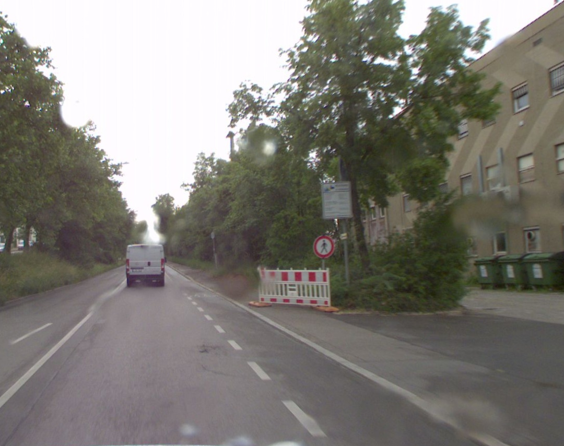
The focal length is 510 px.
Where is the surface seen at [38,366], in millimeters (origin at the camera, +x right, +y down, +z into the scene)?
(-3416, 1994, 6435)

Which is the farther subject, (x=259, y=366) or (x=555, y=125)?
(x=555, y=125)

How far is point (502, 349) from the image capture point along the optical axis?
332 inches

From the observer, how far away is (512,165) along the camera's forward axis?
26.1 meters

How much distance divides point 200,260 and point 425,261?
116 ft

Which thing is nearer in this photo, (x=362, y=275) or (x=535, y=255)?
(x=362, y=275)

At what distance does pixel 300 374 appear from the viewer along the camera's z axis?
657 cm

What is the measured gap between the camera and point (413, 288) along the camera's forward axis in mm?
14582

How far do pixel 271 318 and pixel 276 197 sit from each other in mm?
12671

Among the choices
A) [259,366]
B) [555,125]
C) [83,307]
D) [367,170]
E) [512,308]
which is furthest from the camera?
[555,125]

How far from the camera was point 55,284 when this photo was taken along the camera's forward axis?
25.1m

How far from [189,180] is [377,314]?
1175 inches

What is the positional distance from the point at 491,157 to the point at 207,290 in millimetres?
14876

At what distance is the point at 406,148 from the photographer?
1501 cm

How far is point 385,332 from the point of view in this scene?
10199 mm

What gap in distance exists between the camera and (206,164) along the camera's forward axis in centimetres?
4077

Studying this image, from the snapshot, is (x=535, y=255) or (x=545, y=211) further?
(x=545, y=211)

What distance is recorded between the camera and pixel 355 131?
15.3 meters

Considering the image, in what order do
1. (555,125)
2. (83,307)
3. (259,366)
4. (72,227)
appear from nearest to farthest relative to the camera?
1. (259,366)
2. (83,307)
3. (555,125)
4. (72,227)

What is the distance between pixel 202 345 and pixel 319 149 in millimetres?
9739

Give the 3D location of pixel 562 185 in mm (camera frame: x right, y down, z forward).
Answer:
(10120, -1312, 23408)

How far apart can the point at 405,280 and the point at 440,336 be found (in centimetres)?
485

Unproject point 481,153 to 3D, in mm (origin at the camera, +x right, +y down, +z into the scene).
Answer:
(8791, -3167, 27910)
